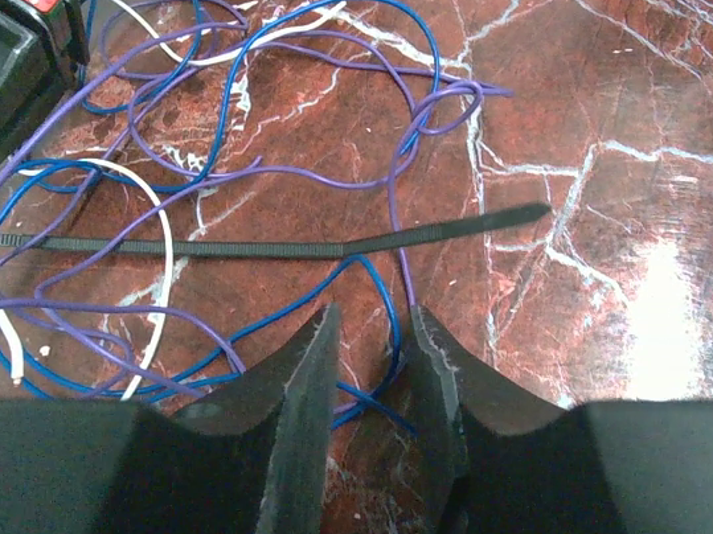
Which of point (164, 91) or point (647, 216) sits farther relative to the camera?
point (164, 91)

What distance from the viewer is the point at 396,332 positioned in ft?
0.511

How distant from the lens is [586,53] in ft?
0.612

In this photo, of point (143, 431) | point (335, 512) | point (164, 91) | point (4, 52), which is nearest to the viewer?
point (143, 431)

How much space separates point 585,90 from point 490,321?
0.310 ft

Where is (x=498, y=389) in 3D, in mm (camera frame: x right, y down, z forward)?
(23, 20, 83)

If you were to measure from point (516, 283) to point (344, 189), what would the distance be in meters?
0.066

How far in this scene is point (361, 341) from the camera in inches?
6.16

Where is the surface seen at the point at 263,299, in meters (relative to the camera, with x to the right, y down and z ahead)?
(-0.029, 0.010, 0.167)

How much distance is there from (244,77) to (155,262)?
0.084 metres

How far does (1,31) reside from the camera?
6.11 inches

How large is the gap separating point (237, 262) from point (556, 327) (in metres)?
0.103

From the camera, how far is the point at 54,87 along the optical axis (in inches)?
7.36

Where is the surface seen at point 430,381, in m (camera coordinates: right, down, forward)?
(0.014, 0.022, 0.098)

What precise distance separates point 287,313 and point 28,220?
111mm

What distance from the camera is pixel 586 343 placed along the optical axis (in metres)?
0.146

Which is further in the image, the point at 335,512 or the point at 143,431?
the point at 335,512

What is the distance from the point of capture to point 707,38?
18.1cm

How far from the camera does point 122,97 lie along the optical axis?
215mm

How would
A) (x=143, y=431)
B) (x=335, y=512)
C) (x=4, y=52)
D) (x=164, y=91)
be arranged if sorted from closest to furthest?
1. (x=143, y=431)
2. (x=335, y=512)
3. (x=4, y=52)
4. (x=164, y=91)

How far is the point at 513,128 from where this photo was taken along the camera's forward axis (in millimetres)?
178

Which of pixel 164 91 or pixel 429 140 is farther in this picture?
pixel 164 91

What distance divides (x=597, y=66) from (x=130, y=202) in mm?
179
